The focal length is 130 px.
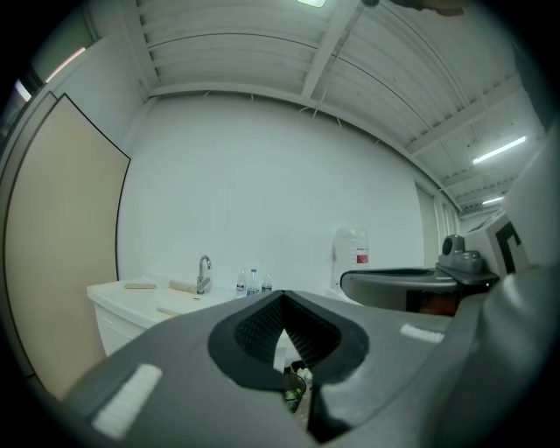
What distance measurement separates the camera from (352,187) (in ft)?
3.913

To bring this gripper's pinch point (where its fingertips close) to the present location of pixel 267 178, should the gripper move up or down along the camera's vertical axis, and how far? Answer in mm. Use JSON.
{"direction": "up", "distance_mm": 419}

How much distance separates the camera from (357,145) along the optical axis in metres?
1.345

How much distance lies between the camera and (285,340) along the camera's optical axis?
1.298 feet

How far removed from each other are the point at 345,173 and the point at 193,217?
1.400 metres

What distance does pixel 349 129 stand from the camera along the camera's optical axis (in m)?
1.383

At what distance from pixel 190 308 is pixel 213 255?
0.382 meters

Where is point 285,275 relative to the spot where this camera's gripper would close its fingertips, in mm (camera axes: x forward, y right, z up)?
(813, 24, -314)

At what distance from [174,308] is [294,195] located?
42.07 inches

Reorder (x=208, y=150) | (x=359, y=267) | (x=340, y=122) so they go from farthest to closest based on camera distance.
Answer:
(x=340, y=122)
(x=208, y=150)
(x=359, y=267)

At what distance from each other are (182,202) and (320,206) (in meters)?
1.094

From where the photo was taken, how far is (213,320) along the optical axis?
0.203 ft

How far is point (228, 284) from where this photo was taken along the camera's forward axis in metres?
0.830

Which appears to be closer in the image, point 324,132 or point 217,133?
point 217,133

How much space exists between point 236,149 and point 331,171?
882 millimetres

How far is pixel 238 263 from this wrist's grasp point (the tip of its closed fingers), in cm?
84.6

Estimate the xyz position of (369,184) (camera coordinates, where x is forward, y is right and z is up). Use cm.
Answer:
(126.5, 97.3, 44.8)

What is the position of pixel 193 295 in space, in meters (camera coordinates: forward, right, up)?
(0.678, -0.546, -0.442)

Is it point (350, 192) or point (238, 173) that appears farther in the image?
point (350, 192)

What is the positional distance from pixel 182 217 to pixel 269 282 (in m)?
0.768

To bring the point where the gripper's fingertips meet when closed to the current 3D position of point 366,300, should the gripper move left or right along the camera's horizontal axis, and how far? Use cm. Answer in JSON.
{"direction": "right", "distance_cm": 7.8}

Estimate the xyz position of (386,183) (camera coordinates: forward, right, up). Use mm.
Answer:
(1347, 1302, 515)

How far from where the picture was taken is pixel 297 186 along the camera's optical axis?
1.061 meters

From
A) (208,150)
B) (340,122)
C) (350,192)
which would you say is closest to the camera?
(208,150)

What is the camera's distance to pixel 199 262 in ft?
2.464

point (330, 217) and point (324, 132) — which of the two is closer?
point (330, 217)

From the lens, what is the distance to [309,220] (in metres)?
1.032
